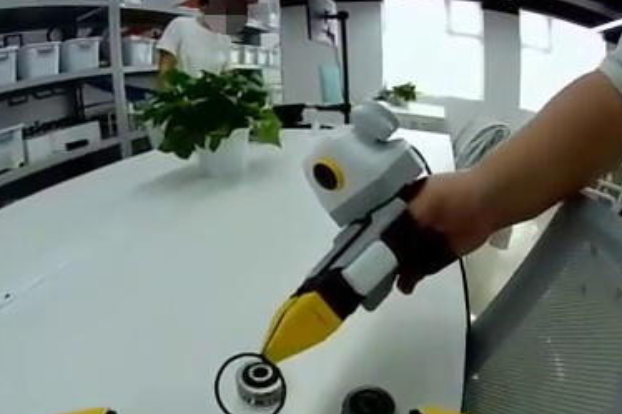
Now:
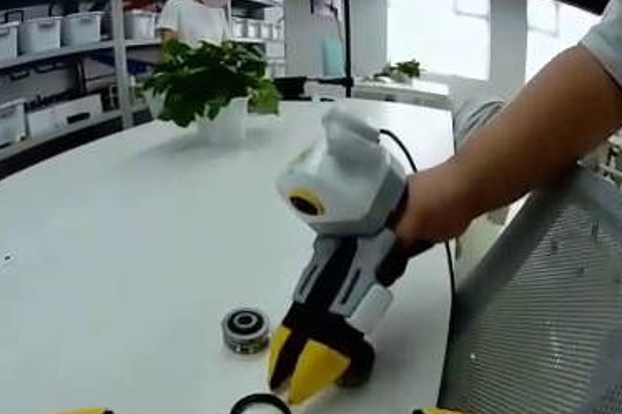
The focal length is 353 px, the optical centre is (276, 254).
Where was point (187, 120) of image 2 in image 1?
[187, 152]
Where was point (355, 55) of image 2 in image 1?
[352, 80]
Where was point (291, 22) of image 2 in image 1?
[288, 48]
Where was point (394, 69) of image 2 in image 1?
[391, 92]
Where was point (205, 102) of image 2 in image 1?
[206, 133]
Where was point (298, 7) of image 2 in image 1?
[295, 33]
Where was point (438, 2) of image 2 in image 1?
[431, 23]
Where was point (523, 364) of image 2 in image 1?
[540, 407]
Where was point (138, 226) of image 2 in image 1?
[142, 266]
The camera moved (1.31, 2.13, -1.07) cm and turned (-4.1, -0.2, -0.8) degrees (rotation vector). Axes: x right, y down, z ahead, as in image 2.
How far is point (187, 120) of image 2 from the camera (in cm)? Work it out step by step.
Same point in image 1: (187, 152)
Lens distortion: too large to triangulate
Depth ≈ 86.1 cm
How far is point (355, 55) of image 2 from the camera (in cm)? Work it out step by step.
Same point in image 1: (352, 80)
Lens distortion: too large to triangulate
Depth ≈ 489.1 cm
